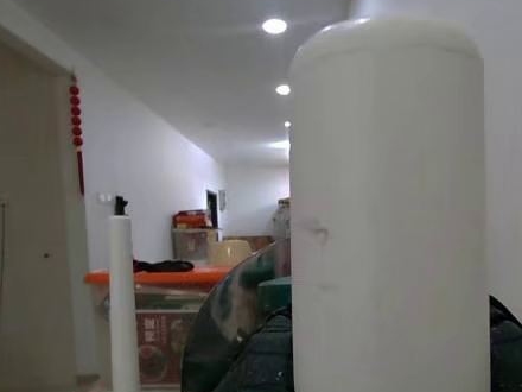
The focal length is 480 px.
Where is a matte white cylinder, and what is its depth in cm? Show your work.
Location: (388, 143)
Endpoints: (294, 288), (486, 284)
Apparent size = sqrt((486 - 294)^2 + (288 - 284)^2) = 192 px
Physical size: about 2.6 cm
Depth = focal length * physical size / apparent size = 480 * 2.6 / 192 = 6.5 cm
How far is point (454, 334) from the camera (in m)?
0.063
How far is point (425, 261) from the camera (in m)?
0.061
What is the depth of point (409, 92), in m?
0.061
